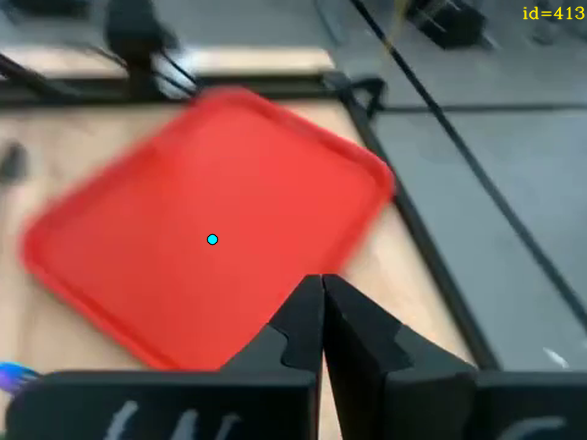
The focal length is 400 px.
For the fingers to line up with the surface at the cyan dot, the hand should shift 10 cm to the left.
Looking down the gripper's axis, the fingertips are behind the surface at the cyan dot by 37 cm.
